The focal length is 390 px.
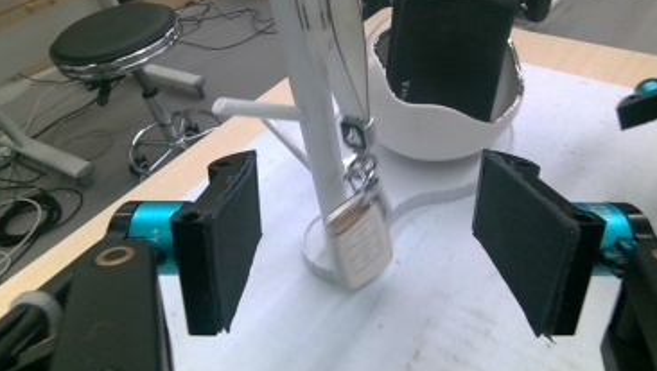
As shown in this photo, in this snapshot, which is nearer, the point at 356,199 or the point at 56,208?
the point at 356,199

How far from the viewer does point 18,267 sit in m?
1.148

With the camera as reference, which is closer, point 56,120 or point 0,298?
point 0,298

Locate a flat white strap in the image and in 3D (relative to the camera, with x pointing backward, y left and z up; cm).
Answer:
(334, 42), at (-16.8, -0.3, 6.2)

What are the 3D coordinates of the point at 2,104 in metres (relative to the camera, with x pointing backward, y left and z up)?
(-1.812, 1.516, 0.376)

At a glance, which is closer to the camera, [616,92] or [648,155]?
[648,155]

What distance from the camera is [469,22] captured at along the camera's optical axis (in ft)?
0.913

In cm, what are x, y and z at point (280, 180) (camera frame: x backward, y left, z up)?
(-35.9, 4.4, 0.5)

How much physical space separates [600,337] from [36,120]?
2080mm

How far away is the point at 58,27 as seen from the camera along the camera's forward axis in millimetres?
1490

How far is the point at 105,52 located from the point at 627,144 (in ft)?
3.239

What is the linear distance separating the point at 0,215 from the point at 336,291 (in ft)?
4.872

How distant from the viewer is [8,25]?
1.403 m

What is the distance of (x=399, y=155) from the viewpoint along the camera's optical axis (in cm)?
34.3

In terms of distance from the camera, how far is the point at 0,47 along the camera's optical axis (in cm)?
136.9

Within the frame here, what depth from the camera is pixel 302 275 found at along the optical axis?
0.953 ft

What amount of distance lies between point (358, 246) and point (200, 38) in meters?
2.096

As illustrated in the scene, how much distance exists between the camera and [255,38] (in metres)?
1.955

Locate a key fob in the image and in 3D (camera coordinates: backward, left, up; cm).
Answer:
(361, 246), at (-24.6, -2.1, -3.8)
